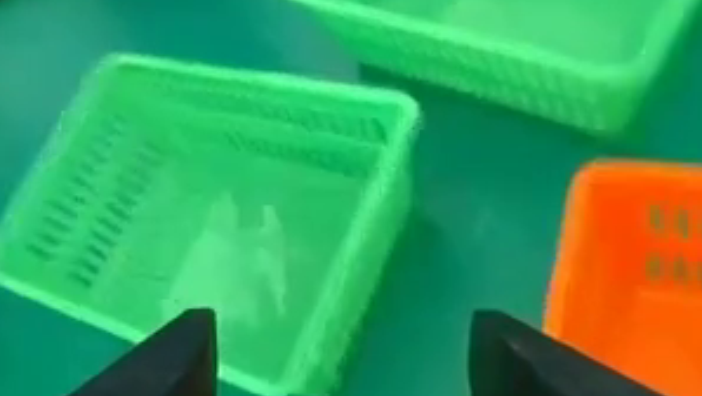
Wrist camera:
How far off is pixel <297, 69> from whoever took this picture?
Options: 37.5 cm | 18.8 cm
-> 37.5 cm
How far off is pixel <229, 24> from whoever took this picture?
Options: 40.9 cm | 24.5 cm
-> 40.9 cm
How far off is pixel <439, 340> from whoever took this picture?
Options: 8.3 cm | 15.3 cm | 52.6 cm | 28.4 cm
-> 28.4 cm
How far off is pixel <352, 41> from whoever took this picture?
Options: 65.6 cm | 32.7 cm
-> 32.7 cm
